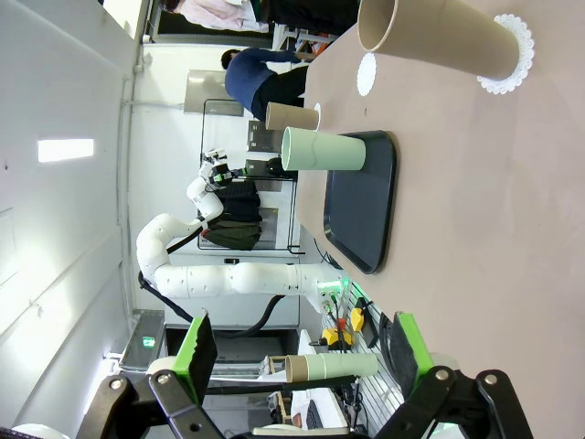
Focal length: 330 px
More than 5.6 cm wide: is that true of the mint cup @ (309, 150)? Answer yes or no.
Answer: Yes.
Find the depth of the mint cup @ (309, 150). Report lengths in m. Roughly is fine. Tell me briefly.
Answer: The depth of the mint cup @ (309, 150) is 0.61 m.
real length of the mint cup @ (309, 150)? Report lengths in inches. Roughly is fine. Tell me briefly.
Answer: Physically, the mint cup @ (309, 150) is about 7 in in length.
